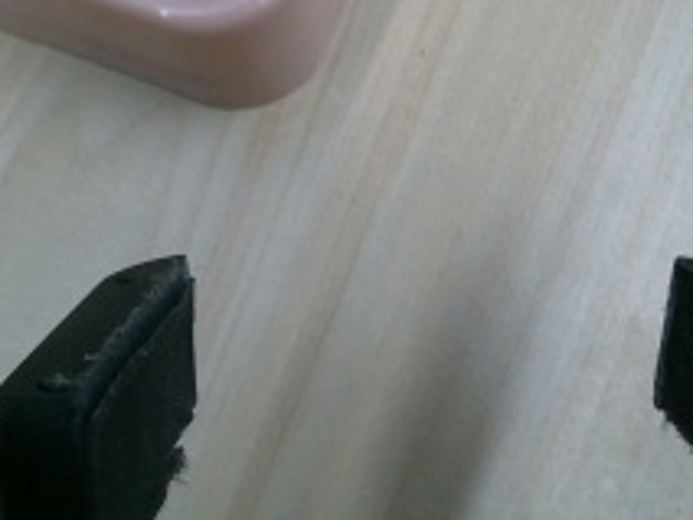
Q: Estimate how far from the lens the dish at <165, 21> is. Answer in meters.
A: Looks like 0.120 meters.
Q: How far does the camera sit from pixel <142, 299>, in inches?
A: Looks like 3.3 inches.
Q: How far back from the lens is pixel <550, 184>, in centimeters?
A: Its depth is about 14.8 centimeters.
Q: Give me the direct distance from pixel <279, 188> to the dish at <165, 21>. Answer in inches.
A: They're about 1.6 inches apart.
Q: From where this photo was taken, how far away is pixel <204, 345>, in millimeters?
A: Somewhere near 143 millimeters.
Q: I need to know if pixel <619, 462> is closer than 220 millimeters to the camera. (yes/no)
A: yes
